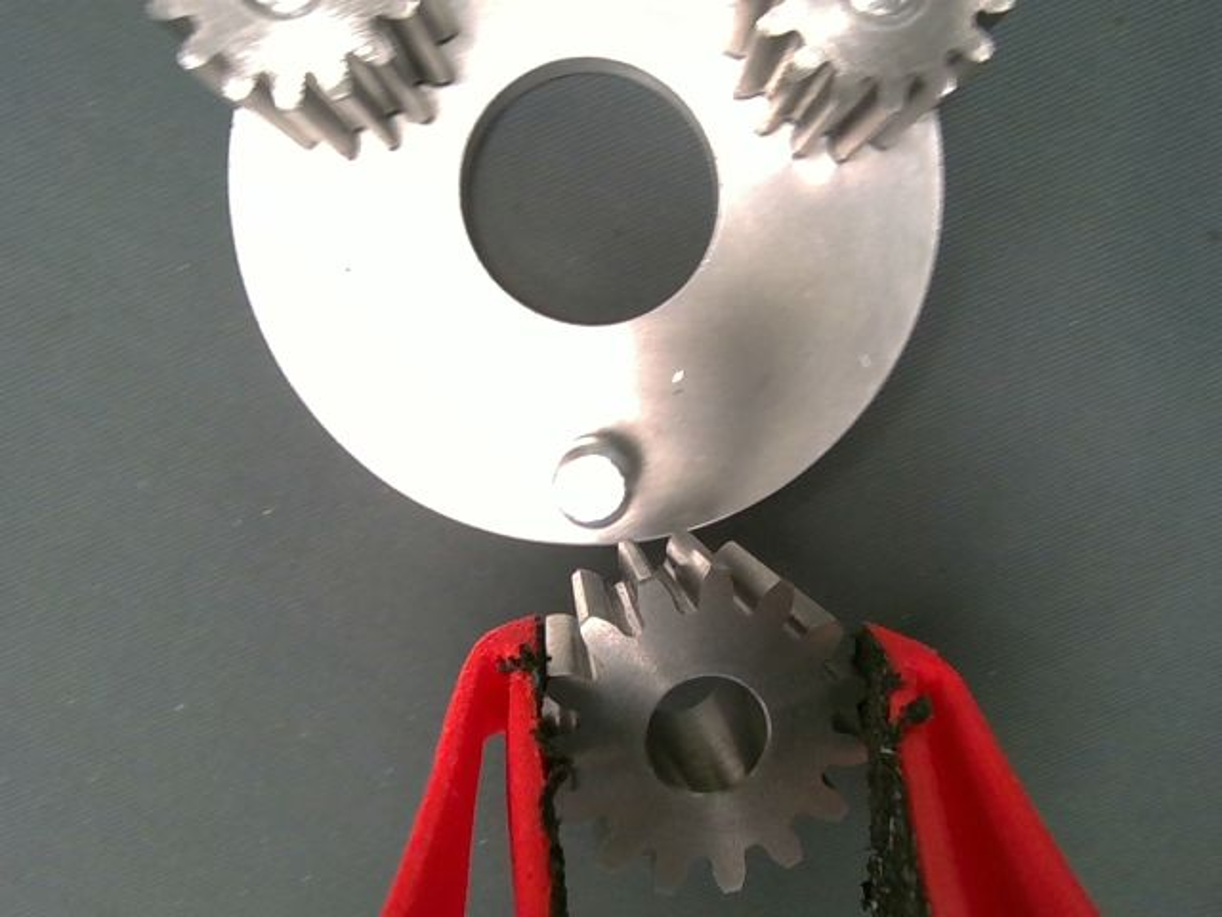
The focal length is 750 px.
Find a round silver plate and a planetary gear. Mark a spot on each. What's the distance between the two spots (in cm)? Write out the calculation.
Round silver plate: at (461, 392), depth ≈ 14.5 cm
Planetary gear: at (850, 71), depth ≈ 11.4 cm
Gap across the image ≈ 8.2 cm
Depth gap = 14.5 - 11.4 = 3.1 cm
Distance = √(gap across the image² + depth gap²) = √(8.2² + 3.1²) = 8.8 cm
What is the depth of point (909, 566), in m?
0.16
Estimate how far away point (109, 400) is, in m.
0.15
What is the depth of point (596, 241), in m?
0.15
